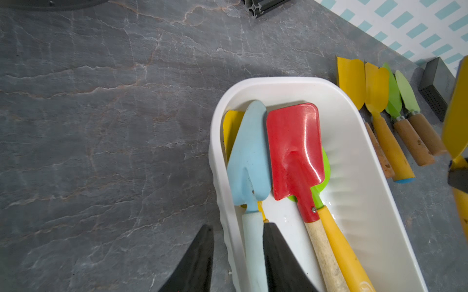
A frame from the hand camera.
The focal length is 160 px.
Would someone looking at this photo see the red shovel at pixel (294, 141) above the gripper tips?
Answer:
Yes.
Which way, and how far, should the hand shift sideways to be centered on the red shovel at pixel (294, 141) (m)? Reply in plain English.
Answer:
The TCP must translate sideways to align with the red shovel at pixel (294, 141), by 0.065 metres right.
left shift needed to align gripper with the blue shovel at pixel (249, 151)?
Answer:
no
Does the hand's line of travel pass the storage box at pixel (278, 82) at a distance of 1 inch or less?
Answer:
no
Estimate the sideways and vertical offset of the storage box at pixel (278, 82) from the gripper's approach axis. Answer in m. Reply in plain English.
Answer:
To line the gripper up with the storage box at pixel (278, 82) in its own frame, it should move 0.039 metres right and 0.067 metres up.
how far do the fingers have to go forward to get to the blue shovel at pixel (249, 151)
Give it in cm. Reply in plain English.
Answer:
Moving straight along its axis, the tool tip reaches the level of the blue shovel at pixel (249, 151) after 7.1 centimetres.
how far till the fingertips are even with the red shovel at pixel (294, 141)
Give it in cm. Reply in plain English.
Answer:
For the fingertips to be even with the red shovel at pixel (294, 141), the arm must advance 9.8 centimetres.
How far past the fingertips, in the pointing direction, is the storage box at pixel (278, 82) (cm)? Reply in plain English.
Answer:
For the fingertips to be even with the storage box at pixel (278, 82), the arm must advance 9.2 centimetres.
